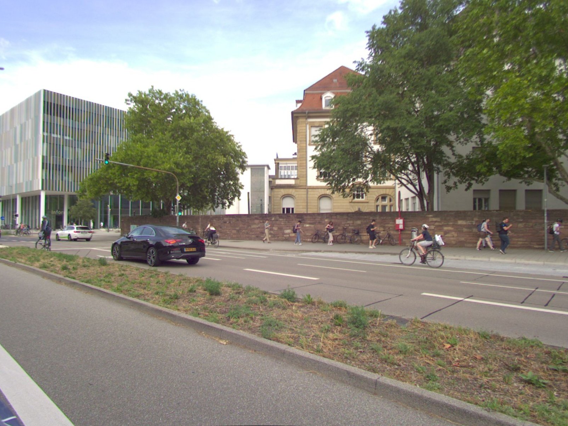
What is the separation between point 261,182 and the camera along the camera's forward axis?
230 ft

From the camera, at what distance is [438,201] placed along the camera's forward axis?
30.6 m

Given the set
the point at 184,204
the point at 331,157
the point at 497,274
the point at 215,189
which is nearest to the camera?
the point at 497,274

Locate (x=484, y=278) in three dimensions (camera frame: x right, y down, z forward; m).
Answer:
(6.25, 1.98, 11.50)

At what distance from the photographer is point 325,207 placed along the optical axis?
44.8 metres

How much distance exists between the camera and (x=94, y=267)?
34.5 ft

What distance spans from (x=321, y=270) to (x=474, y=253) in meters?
10.5

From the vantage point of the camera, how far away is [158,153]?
111 feet

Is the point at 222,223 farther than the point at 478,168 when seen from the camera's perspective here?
Yes

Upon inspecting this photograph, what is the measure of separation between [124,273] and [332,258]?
11560 mm

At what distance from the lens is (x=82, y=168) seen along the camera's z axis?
74.5 meters

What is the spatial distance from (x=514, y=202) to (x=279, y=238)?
63.8 ft

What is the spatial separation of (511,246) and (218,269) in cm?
1818

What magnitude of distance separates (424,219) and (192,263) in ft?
54.1

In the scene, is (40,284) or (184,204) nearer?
(40,284)

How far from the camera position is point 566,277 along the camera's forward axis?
12370 mm

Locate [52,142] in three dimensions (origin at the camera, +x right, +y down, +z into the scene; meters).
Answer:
(-47.42, -14.00, 69.61)

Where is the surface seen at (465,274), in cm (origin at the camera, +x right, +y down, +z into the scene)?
(608, 200, 1231)

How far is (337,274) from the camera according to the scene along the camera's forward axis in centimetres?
1132

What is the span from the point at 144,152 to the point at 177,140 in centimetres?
579

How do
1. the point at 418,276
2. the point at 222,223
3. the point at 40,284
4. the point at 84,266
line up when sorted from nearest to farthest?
1. the point at 40,284
2. the point at 84,266
3. the point at 418,276
4. the point at 222,223

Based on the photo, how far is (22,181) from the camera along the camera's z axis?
241 feet

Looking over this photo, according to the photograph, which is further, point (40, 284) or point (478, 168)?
point (478, 168)
